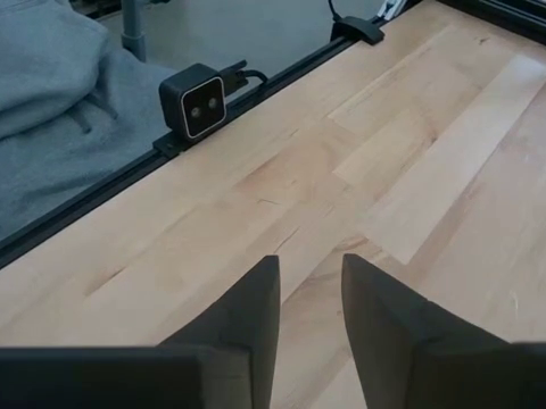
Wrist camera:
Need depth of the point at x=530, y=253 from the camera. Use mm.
275 mm.
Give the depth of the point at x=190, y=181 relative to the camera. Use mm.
298 mm.
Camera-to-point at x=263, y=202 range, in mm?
289 mm.
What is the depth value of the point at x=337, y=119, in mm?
355 mm.
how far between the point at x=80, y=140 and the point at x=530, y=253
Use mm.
541 mm.
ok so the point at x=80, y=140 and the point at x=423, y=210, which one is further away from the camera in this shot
The point at x=80, y=140.
